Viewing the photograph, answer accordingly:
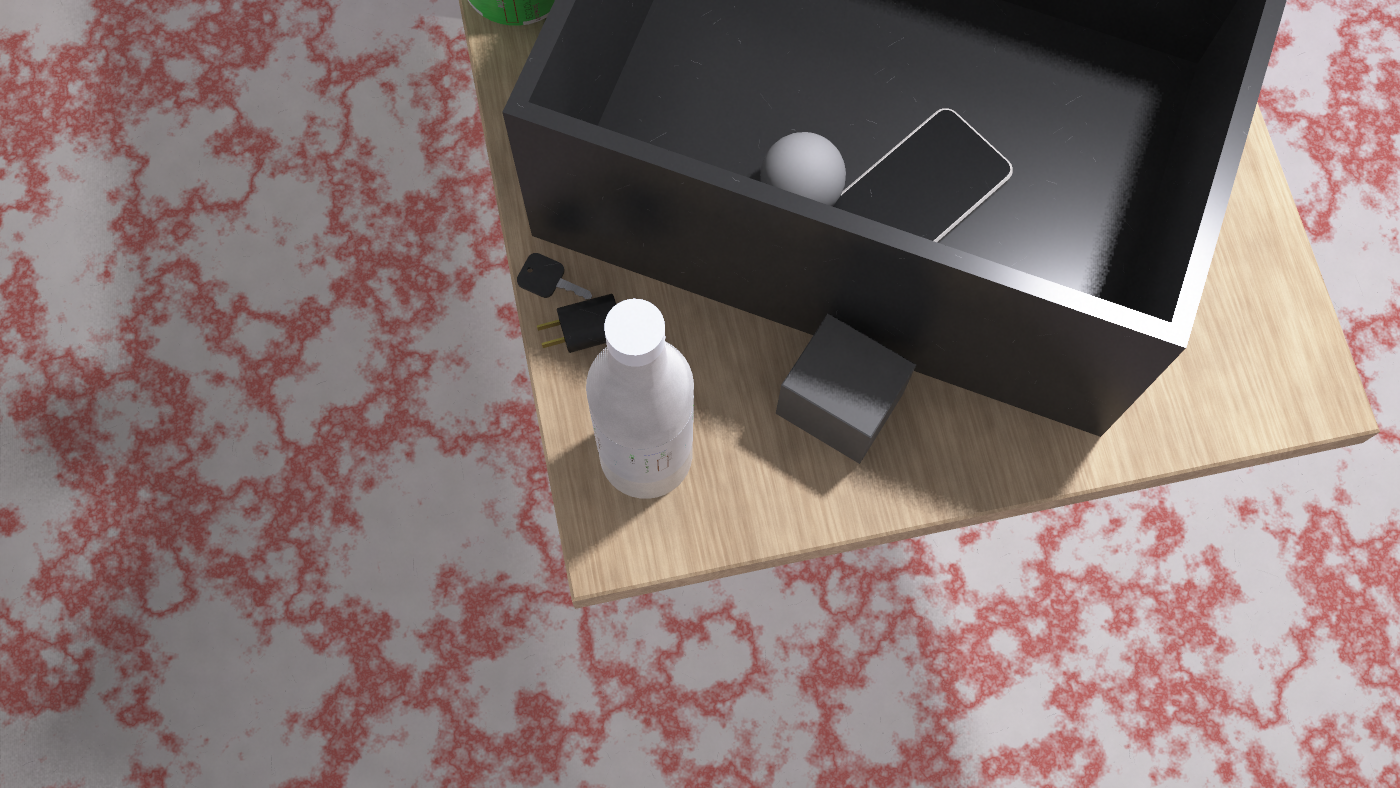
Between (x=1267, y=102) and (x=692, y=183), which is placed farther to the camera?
(x=1267, y=102)

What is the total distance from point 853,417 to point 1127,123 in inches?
12.41

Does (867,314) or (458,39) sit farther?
(458,39)

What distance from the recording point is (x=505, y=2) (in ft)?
3.31

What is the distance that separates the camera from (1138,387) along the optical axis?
33.85 inches

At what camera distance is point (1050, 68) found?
1033mm

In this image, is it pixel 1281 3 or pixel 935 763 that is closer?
pixel 1281 3

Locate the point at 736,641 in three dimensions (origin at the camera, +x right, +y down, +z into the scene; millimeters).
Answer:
(45, 303, 1795)

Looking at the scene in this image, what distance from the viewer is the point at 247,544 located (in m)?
1.83

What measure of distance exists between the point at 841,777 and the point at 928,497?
2.946 ft

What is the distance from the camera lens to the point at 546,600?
71.19 inches

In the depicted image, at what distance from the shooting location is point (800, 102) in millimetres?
1022

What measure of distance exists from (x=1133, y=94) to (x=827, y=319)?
11.86 inches

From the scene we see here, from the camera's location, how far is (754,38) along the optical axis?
103.8 cm

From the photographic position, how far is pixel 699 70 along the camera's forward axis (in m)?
1.03

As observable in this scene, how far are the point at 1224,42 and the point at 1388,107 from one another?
125.5 centimetres

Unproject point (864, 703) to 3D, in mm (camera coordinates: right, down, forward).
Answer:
(199, 375, 1773)
